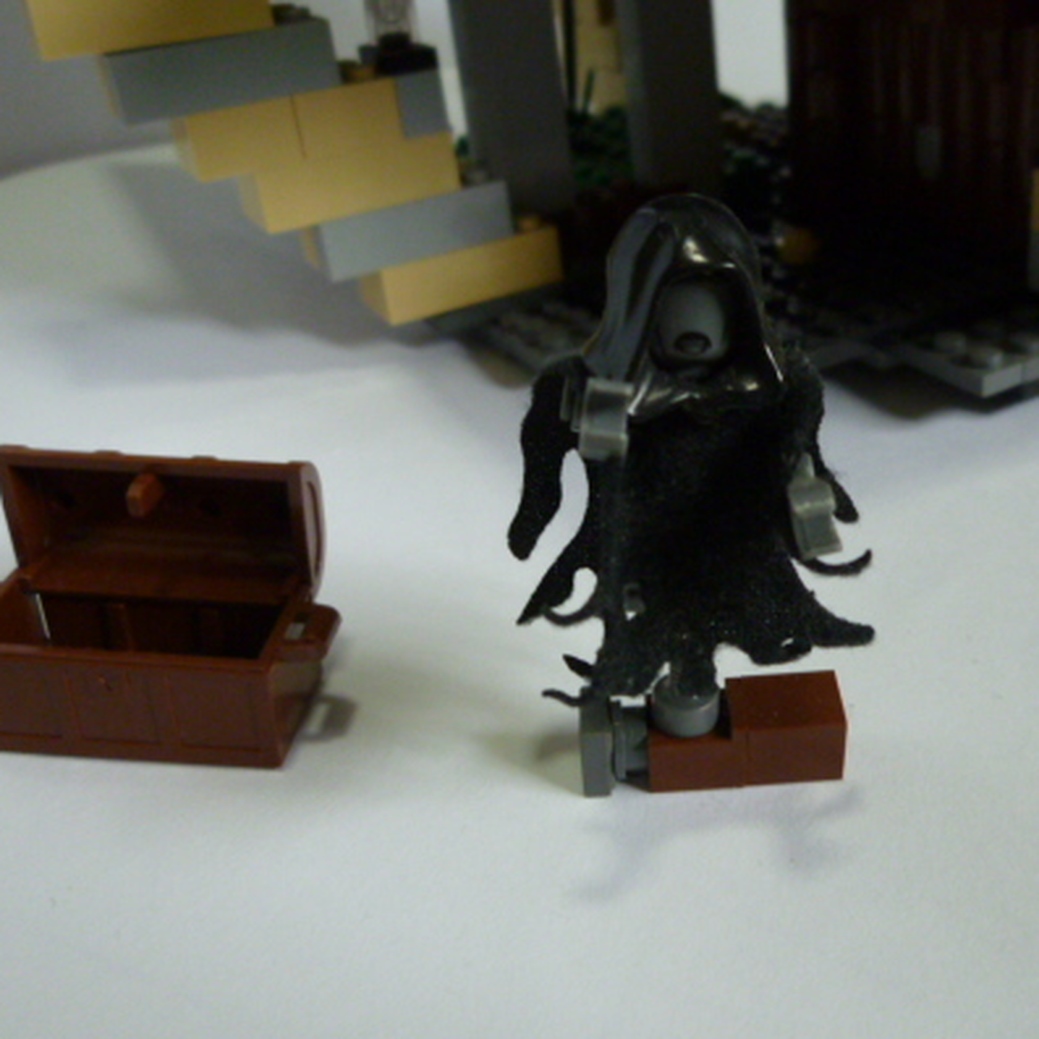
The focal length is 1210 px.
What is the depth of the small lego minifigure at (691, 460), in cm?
11.0
